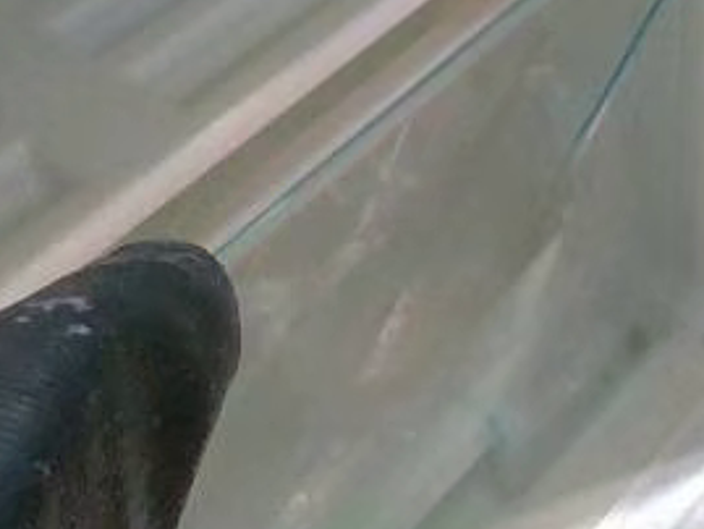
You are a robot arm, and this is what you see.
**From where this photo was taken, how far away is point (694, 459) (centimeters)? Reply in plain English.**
Its depth is about 40.3 centimetres.

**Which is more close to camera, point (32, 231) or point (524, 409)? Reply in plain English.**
Looks like point (32, 231).

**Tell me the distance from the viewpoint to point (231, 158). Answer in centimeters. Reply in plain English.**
24.9 centimetres.

